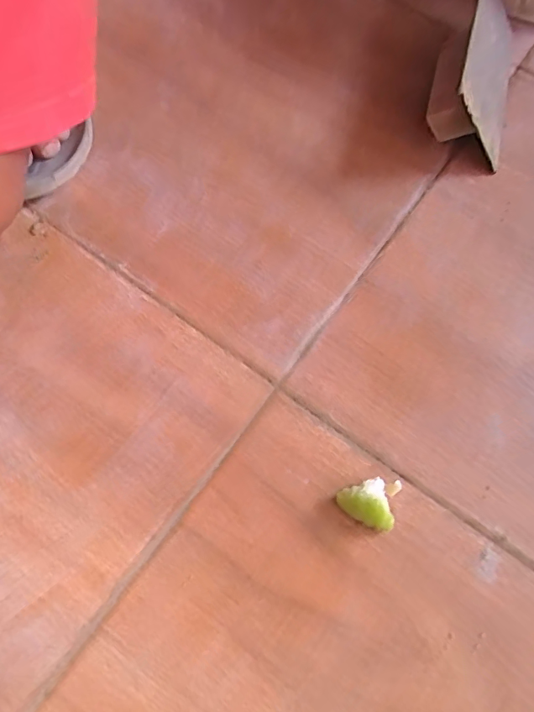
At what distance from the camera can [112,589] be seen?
0.292 m

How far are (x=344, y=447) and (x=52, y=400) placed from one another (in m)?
0.204

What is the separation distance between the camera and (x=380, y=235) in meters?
0.387

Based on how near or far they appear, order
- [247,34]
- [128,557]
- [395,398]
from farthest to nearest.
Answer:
[247,34] → [395,398] → [128,557]

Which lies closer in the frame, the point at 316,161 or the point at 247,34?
the point at 316,161

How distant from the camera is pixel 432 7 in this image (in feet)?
1.595

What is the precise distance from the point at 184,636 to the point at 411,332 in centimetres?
25.3

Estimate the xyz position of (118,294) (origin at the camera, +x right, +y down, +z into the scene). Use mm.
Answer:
(-111, -46, 357)

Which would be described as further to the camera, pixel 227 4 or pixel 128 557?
pixel 227 4

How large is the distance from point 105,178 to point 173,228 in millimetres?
76

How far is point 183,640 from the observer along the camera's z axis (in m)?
0.284

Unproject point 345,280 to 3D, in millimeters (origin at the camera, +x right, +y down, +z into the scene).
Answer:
(61, -59, 372)

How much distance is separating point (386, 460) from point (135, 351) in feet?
0.632

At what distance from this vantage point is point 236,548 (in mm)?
303

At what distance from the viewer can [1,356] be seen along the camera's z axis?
0.337 metres

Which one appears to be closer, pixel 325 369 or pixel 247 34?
pixel 325 369

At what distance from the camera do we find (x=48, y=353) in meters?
0.340

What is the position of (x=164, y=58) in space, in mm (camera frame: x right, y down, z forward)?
(-95, -276, 444)

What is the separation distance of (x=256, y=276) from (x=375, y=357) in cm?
10.9

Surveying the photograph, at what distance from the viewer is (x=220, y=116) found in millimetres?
421

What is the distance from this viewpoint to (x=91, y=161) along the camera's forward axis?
15.63 inches

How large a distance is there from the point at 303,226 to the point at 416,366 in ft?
0.469

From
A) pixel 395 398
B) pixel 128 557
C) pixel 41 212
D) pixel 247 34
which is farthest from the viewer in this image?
pixel 247 34
